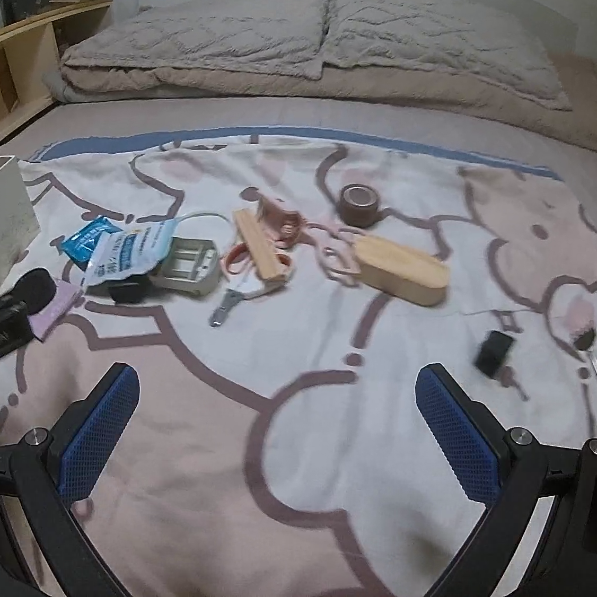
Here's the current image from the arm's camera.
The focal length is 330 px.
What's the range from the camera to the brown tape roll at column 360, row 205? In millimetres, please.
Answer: 303 millimetres
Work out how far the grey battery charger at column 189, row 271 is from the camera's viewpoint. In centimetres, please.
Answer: 26.5 centimetres
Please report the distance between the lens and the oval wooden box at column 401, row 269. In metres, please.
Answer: 0.251 metres
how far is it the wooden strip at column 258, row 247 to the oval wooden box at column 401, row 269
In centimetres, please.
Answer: 12.1 centimetres
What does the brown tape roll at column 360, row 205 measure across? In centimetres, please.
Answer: 4.0 centimetres
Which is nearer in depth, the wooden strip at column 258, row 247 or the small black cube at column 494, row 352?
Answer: the small black cube
